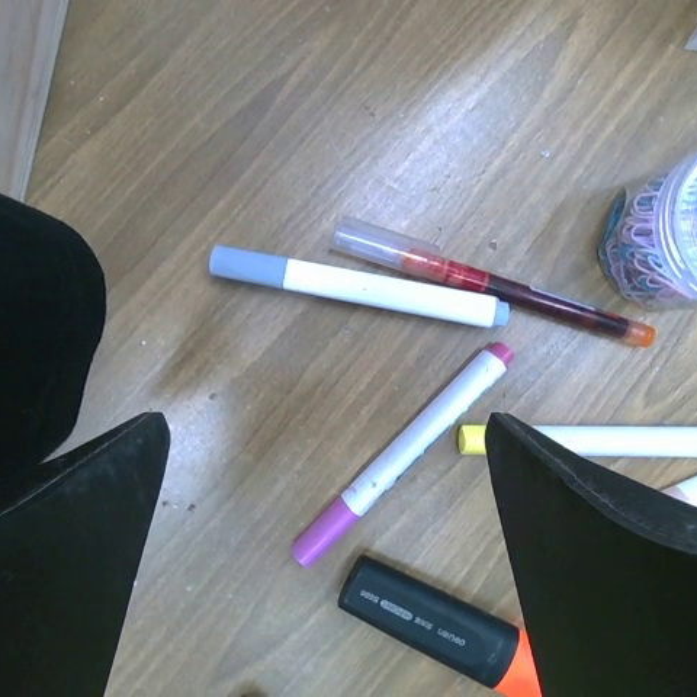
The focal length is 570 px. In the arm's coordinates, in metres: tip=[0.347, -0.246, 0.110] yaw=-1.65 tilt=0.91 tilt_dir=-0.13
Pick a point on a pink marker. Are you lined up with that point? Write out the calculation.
Pink marker: pixel (485, 369)
Where the gripper would land, going straight down: (321, 406)
Offset right in the image ≈ 0.066 m
Offset up in the image ≈ 0.015 m
Image right, in the arm's axes = (cos(yaw), sin(yaw)) = (cos(-1.65), sin(-1.65)) = (-0.079, -0.997)
Image up, in the arm's axes = (-sin(yaw), cos(yaw)) = (0.997, -0.079)
Move = offset right × image right + offset up × image up = 0.066 × (-0.079, -0.997) + 0.015 × (0.997, -0.079) = (0.010, -0.067) m
Target = tip + move = (0.347, -0.246) + (0.010, -0.067) = (0.357, -0.313) m
Length of the move = √(0.010² + (-0.067)²) = 0.068 m
Lined up (within 0.02 m)? 0.068 ≥ 0.02, so no
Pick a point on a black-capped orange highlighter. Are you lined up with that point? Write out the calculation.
Black-capped orange highlighter: pixel (472, 642)
Where the gripper would land, going straight down: (321, 406)
Offset right in the image ≈ 0.061 m
Offset up in the image ≈ -0.095 m
Image right, in the arm's axes = (cos(yaw), sin(yaw)) = (cos(-1.65), sin(-1.65)) = (-0.079, -0.997)
Image up, in the arm's axes = (-sin(yaw), cos(yaw)) = (0.997, -0.079)
Move = offset right × image right + offset up × image up = 0.061 × (-0.079, -0.997) + (-0.095) × (0.997, -0.079) = (-0.100, -0.053) m
Target = tip + move = (0.347, -0.246) + (-0.100, -0.053) = (0.247, -0.299) m
Length of the move = √((-0.100)² + (-0.053)²) = 0.113 m
Lined up (within 0.02 m)? 0.113 ≥ 0.02, so no
